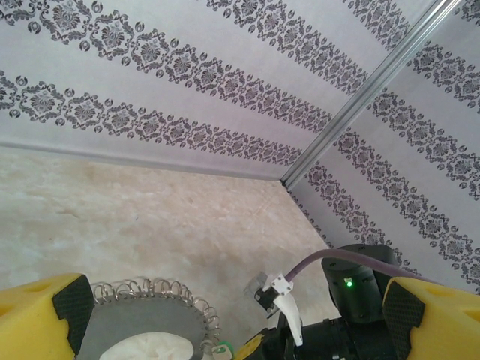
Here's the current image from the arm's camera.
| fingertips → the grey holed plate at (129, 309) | 32.2cm. |
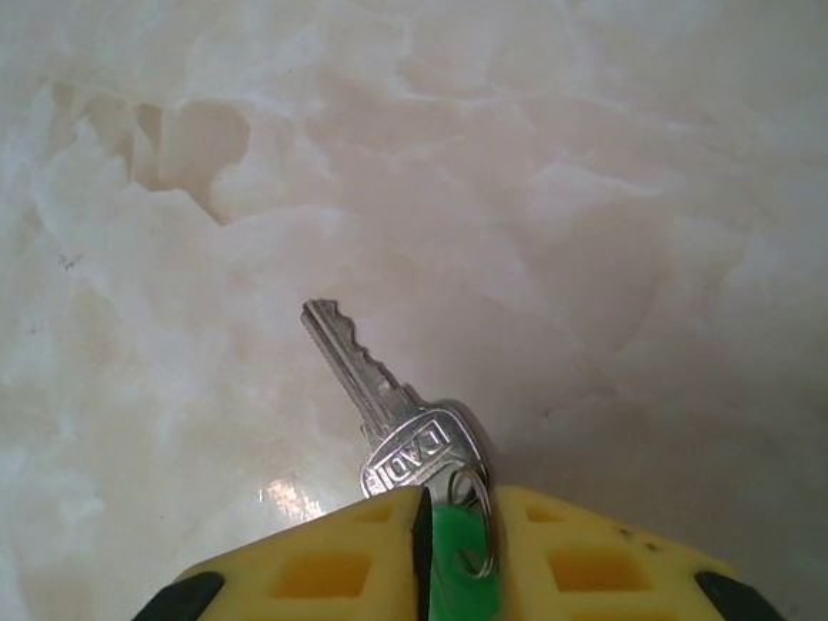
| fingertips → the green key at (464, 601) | 1.5cm. |
